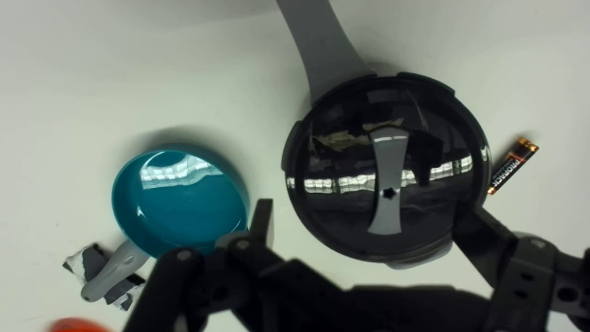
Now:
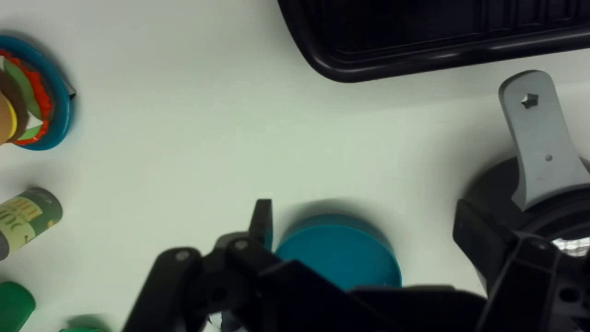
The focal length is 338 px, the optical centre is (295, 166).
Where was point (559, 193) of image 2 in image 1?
[342, 80]
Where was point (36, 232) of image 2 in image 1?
out of view
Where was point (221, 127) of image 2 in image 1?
[40, 45]
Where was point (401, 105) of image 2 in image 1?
[227, 15]
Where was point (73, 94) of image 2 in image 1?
out of view
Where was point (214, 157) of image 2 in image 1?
[39, 81]
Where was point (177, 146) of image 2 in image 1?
out of view
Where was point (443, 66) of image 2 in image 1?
out of view
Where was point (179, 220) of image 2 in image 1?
[17, 159]
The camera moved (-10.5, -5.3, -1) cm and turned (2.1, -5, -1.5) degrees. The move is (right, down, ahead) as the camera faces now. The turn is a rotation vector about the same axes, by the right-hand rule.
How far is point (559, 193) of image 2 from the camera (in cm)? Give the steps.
In image 1: (342, 80)
Lens distortion: small
With the camera's turn undone = (342, 80) rotated by (-2.1, 5, 1.5) degrees = (374, 93)
Parallax in x = 374 - 559 = -185 px
Pixels from centre = 374 - 295 = 79 px
Depth = (focal length * move right - pixels from centre * move ahead) / parallax = (338 * (-10.5) - 79 * (-1)) / (-185) = (-3549 - (-79)) / (-185) = -3470 / (-185) = 18.8 cm
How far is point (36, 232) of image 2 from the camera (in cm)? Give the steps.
In image 1: out of view, so can't triangulate
Estimated depth ~ 31.9 cm
